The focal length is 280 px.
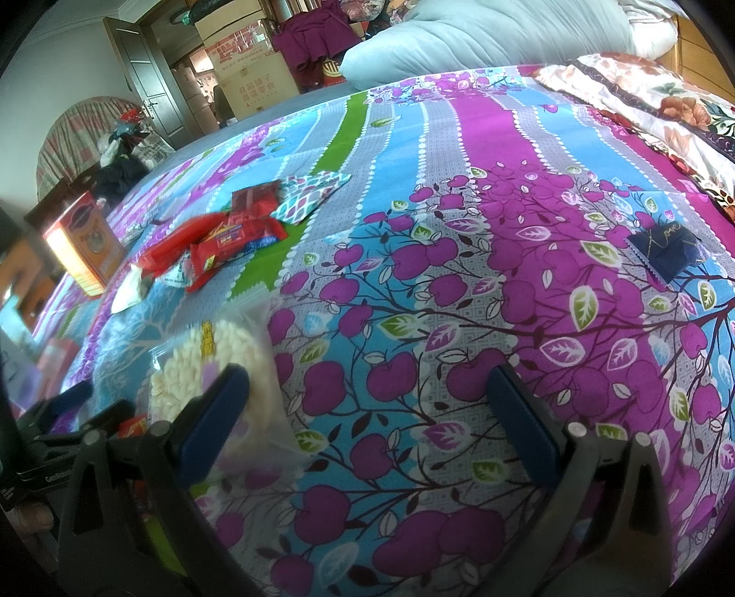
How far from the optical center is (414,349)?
0.13 m

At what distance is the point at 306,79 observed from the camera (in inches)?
48.24

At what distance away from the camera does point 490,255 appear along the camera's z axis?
0.15 metres

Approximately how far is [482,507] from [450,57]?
2.609 ft

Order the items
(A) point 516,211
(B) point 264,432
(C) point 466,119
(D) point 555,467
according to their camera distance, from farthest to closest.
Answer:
(C) point 466,119
(A) point 516,211
(B) point 264,432
(D) point 555,467

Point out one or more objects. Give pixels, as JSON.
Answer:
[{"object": "dark blue packet", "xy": [666, 250]}]

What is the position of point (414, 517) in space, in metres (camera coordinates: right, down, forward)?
(0.019, 0.081, 0.076)

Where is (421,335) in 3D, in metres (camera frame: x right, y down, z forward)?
(0.028, 0.021, 0.132)

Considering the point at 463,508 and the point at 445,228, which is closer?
the point at 463,508

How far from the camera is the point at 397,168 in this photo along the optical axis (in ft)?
0.83

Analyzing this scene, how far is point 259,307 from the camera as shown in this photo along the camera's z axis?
16.6cm

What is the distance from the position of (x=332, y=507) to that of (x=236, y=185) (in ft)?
1.31

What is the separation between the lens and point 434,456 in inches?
3.62

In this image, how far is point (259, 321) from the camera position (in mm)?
152

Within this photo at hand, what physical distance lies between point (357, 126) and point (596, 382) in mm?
441

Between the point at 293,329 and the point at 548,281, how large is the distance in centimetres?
14.4

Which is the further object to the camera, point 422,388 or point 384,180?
point 384,180

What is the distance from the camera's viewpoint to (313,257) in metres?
0.20
